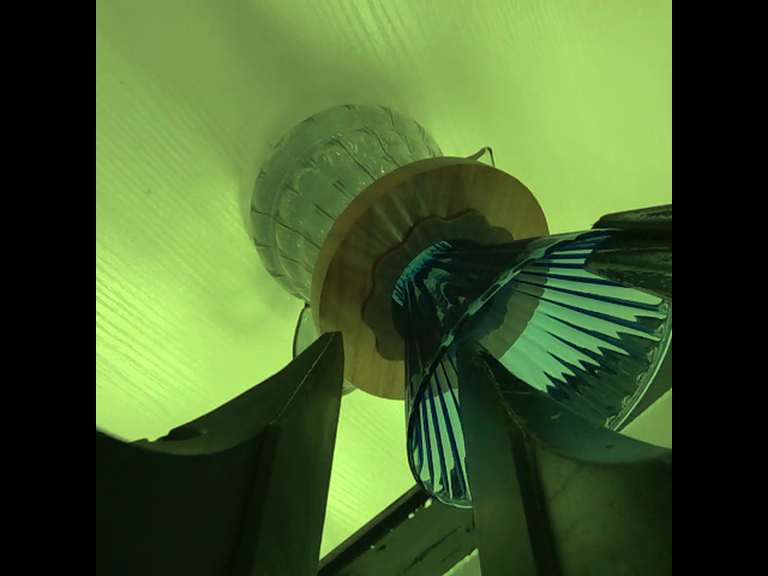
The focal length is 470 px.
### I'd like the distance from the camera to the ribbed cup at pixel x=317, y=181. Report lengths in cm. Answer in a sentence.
That's 20.7 cm.

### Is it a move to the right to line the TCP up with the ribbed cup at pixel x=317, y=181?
No.

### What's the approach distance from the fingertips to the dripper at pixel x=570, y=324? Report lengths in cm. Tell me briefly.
1.5 cm in the pointing direction.

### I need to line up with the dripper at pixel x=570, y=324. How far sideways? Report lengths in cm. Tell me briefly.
Roughly 6.1 cm right for the dripper at pixel x=570, y=324.

